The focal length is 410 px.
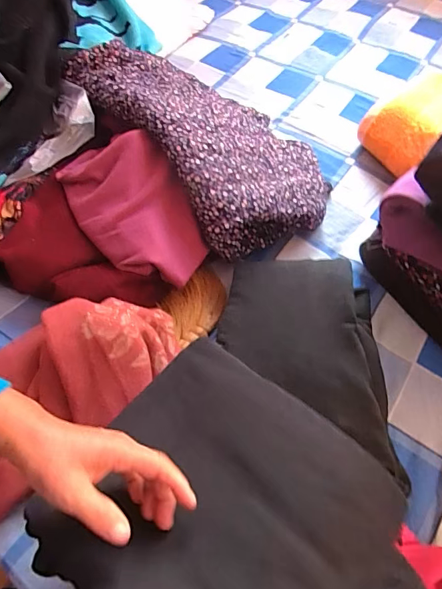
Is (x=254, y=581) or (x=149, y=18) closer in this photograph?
(x=254, y=581)

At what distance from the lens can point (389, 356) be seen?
0.671m

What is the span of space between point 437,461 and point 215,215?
48.1 centimetres

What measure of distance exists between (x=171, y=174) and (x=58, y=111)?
0.299 metres

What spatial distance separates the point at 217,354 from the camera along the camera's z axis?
497 mm

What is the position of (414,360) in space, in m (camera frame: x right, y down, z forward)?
(0.312, 0.104, 0.668)

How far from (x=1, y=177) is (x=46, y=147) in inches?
3.70

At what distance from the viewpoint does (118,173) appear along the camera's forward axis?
683mm

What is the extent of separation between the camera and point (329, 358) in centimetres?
58.4

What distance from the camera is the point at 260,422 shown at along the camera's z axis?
0.409 meters

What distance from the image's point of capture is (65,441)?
14.20 inches

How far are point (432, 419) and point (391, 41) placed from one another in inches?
38.88

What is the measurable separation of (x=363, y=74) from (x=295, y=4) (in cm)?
40.7

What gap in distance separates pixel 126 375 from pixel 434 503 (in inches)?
17.64

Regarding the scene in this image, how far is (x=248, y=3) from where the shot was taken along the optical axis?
3.863 ft

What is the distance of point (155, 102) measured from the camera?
2.266ft

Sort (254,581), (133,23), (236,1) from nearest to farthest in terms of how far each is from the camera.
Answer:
(254,581), (133,23), (236,1)

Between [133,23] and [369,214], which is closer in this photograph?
[369,214]

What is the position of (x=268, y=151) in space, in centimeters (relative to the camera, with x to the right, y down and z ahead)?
(9.2, -27.9, 77.1)

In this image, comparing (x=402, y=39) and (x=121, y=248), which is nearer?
(x=121, y=248)

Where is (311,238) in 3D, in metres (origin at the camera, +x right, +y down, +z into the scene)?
(0.176, -0.111, 0.785)

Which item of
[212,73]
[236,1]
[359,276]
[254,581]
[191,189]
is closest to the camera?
[254,581]

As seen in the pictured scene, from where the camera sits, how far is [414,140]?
2.576ft
